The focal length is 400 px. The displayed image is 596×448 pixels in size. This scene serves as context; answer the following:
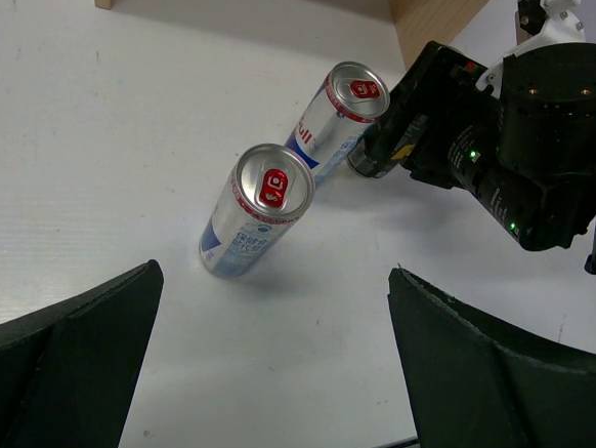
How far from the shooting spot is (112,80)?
1.227 ft

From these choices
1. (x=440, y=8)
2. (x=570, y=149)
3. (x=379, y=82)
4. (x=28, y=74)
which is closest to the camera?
(x=570, y=149)

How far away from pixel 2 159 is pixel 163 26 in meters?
0.214

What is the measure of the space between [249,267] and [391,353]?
6.35 inches

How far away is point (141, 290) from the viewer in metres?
0.130

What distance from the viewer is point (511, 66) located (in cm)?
21.7

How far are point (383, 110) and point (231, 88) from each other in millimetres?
188

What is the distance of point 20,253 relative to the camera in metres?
0.291

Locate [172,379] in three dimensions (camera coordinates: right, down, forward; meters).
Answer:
(-0.095, 0.117, 0.298)

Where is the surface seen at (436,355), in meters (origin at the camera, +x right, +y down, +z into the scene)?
(0.035, 0.033, 0.102)

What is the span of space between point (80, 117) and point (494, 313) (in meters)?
0.461

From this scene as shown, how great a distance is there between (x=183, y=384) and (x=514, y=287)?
383mm

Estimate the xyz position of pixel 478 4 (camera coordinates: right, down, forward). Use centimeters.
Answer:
(19.9, -24.2, 44.4)

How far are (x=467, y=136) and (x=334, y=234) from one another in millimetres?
156

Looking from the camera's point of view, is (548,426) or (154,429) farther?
(154,429)

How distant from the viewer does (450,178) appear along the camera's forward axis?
1.154ft

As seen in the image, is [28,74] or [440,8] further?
[440,8]

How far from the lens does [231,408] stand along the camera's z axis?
306 millimetres

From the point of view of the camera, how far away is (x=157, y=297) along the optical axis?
0.483 ft

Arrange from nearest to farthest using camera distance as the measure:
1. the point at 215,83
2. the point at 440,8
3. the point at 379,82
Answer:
the point at 379,82 → the point at 215,83 → the point at 440,8

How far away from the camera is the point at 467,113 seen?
0.308 meters

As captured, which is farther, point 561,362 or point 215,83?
point 215,83

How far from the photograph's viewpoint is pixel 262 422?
310 mm
